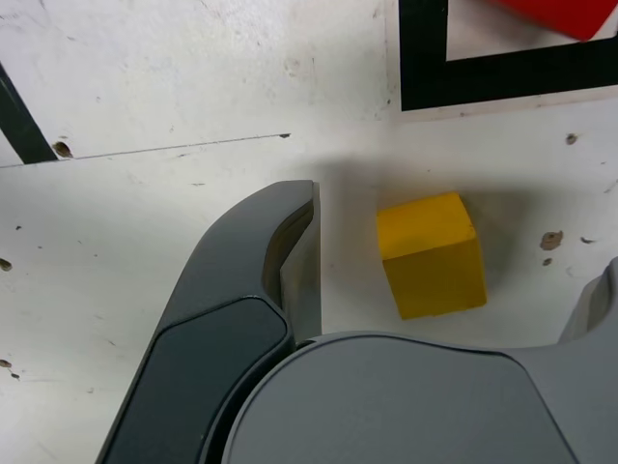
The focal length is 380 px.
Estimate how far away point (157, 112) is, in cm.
17.2
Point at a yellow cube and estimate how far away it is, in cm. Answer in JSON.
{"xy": [430, 248], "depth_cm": 15.2}
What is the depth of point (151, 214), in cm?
20.5
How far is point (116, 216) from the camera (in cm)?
20.8
